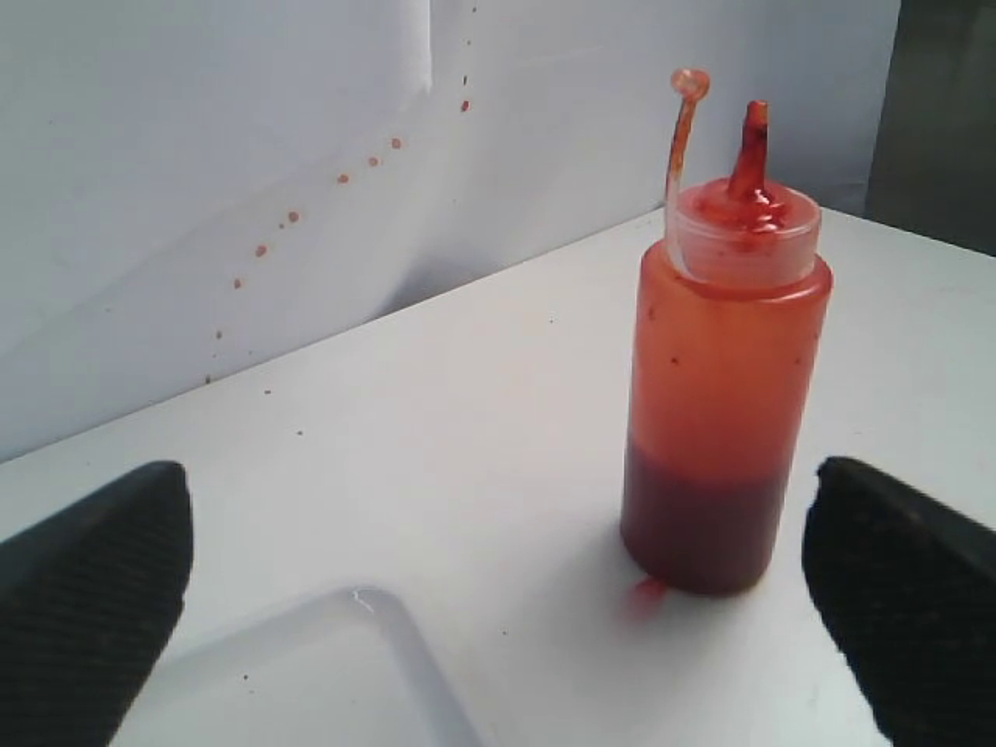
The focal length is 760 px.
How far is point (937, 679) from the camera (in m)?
0.081
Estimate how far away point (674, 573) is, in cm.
33.2
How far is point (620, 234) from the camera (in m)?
0.656
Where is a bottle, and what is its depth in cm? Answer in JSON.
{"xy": [735, 284], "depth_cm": 27.1}
